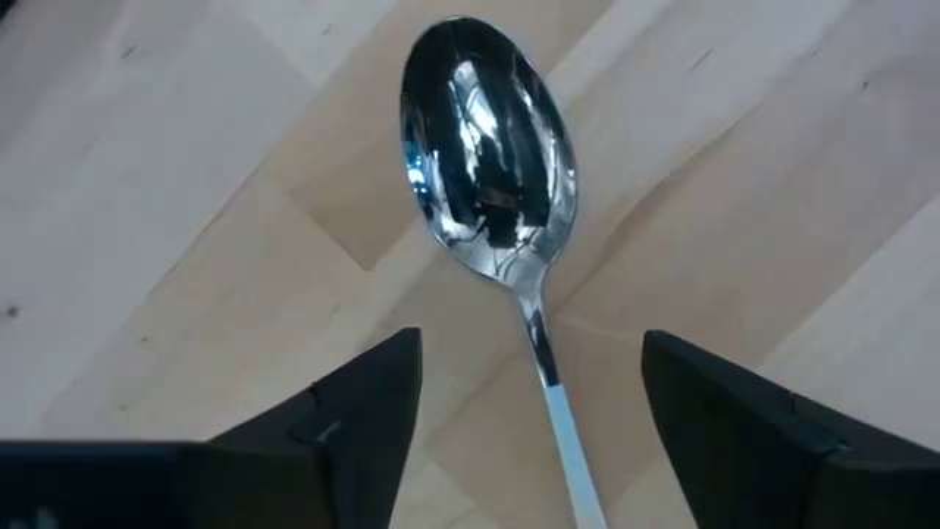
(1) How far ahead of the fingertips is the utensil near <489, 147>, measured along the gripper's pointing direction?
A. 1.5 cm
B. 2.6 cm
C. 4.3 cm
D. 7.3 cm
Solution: B
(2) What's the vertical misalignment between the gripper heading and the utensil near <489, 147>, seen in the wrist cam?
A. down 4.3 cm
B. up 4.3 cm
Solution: B
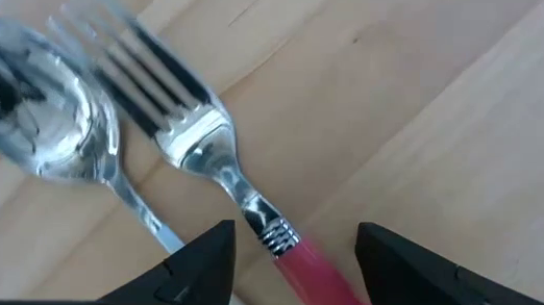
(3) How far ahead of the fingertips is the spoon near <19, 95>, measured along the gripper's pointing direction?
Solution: 1.3 cm.
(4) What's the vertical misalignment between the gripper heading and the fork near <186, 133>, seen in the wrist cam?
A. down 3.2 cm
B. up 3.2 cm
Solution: B
